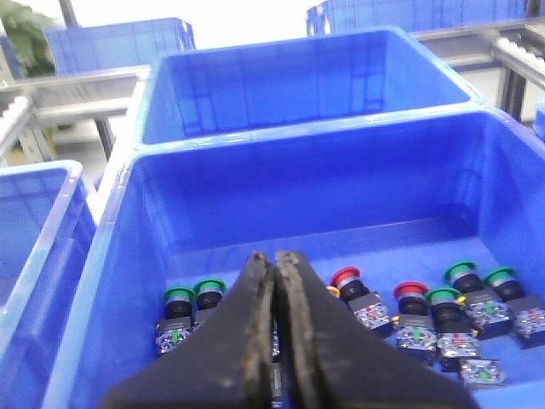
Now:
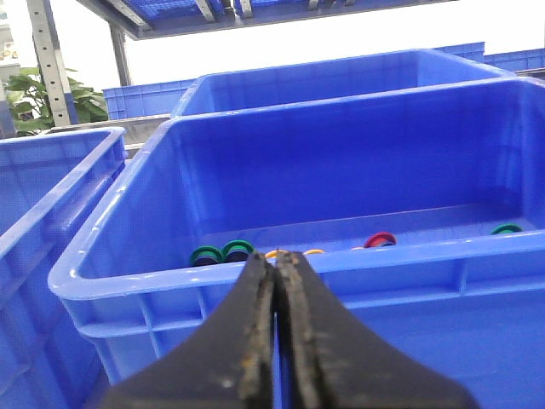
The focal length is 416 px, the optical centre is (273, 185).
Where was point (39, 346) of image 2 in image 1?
out of view
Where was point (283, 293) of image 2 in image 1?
on the gripper
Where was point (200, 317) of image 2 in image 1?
out of view
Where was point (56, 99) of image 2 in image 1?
out of view
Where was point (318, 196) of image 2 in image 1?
[286, 216]
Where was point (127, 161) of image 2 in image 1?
[88, 199]
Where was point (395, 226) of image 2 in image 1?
[360, 245]
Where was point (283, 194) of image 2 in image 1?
[253, 216]
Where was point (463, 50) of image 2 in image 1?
out of view
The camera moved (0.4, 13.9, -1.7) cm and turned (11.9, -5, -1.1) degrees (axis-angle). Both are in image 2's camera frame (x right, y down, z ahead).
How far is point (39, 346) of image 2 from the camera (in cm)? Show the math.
Match in image 1: out of view, so can't triangulate
Depth by eye ~ 28.8 cm
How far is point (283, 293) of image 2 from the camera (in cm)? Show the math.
Match in image 1: it moves with the camera, so can't triangulate
Depth by eye ~ 9.5 cm
